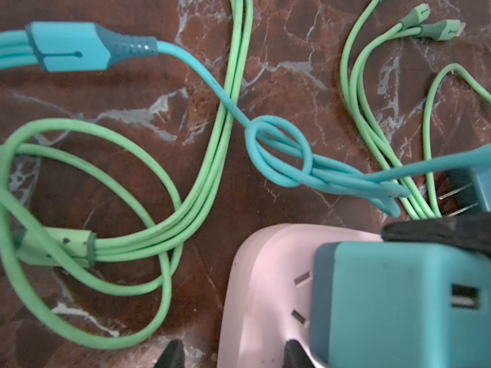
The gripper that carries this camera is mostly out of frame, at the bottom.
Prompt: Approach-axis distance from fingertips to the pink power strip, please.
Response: Approx. 0.5in

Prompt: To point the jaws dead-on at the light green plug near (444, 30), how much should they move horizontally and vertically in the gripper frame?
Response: 5.4in right, then 4.2in up

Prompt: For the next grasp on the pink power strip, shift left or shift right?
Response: Right

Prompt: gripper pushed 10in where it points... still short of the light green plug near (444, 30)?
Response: Nope

